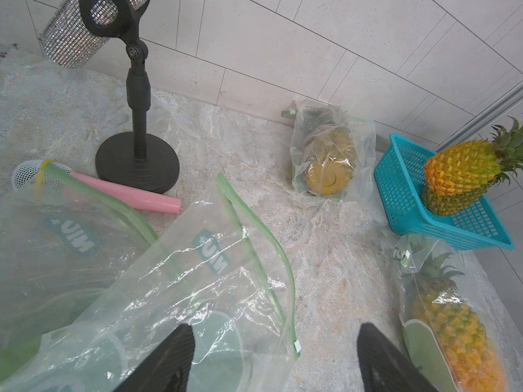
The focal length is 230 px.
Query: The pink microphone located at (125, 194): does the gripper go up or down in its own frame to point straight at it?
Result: Down.
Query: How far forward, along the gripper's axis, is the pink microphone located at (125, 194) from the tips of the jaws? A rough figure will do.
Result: Roughly 21 cm.
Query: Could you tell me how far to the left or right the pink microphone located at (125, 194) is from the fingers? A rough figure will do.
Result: Left: 20 cm.
